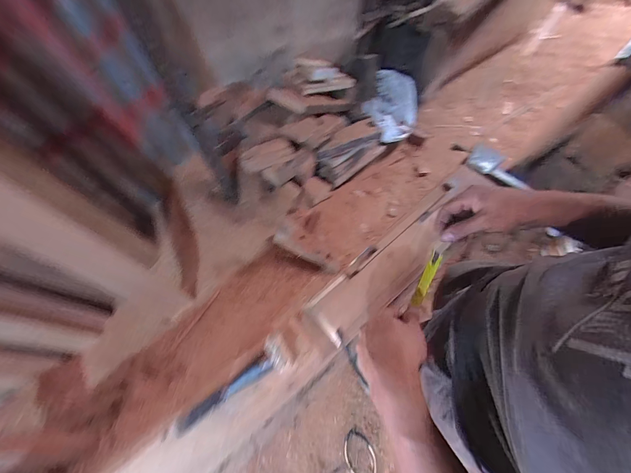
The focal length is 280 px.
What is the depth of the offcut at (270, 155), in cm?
111.8
